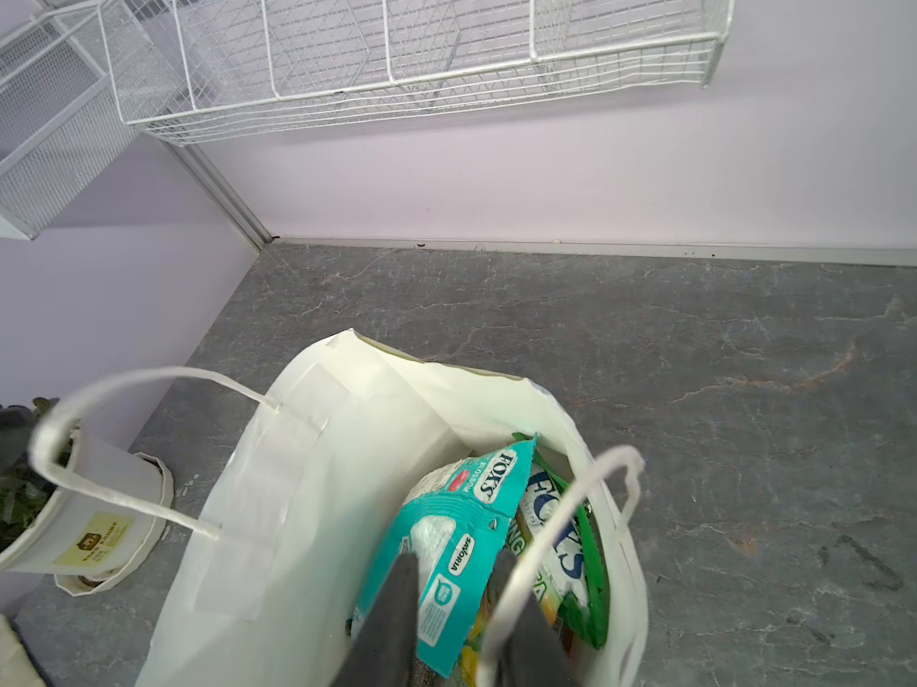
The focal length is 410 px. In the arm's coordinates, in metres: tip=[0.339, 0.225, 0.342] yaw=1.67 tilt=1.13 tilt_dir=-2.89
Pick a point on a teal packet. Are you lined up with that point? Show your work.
Teal packet: at (449, 526)
Spot straight below the gripper: (565, 638)
Offset right in the picture: about -0.048 m
Offset up in the picture: about 0.047 m
Picture right, in the arm's axes = (cos(yaw), sin(yaw)) = (cos(1.67), sin(1.67)) = (-0.099, 0.995)
Picture up, in the arm's axes = (-sin(yaw), cos(yaw)) = (-0.995, -0.099)
Move = offset right * picture right + offset up * picture up = -0.048 * (-0.099, 0.995) + 0.047 * (-0.995, -0.099) = (-0.042, -0.052) m
New position = tip + move = (0.339, 0.225) + (-0.042, -0.052) = (0.297, 0.173) m
Length of the move = sqrt((-0.042)^2 + (-0.052)^2) = 0.067 m
Lined up (within 0.02 m)? 0.067 >= 0.02, so no
